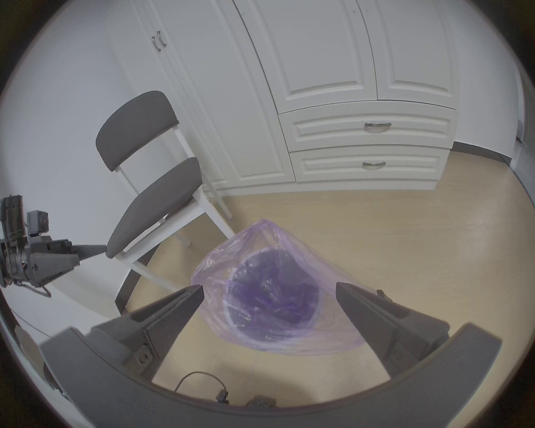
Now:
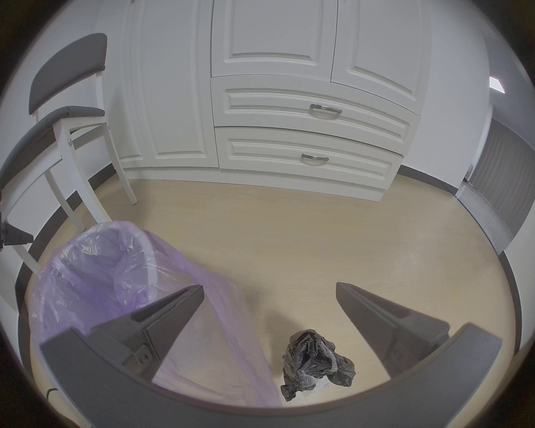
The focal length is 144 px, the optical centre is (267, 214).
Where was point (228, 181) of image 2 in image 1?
[304, 190]
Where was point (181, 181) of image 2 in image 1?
[263, 194]
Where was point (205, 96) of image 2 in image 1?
[276, 130]
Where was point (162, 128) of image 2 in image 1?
[242, 157]
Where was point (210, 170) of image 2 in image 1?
[288, 183]
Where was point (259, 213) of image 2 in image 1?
[336, 215]
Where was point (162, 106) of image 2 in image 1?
[239, 141]
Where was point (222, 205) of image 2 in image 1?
[305, 211]
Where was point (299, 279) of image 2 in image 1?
[370, 263]
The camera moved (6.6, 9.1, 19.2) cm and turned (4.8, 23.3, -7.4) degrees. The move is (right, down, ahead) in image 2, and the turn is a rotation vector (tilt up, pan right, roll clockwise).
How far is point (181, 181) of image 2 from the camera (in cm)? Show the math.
In image 1: (263, 194)
Lens distortion: too large to triangulate
Depth by eye ≈ 67.9 cm
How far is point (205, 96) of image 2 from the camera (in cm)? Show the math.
In image 1: (276, 130)
Lens distortion: too large to triangulate
Depth by eye ≈ 40.3 cm
